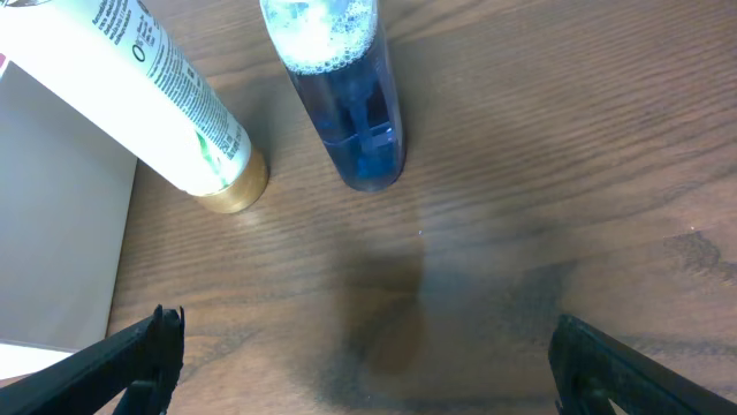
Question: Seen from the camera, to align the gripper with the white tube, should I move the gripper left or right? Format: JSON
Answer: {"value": "left"}

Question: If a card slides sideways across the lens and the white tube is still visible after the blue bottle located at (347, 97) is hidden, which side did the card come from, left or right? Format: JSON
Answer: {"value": "right"}

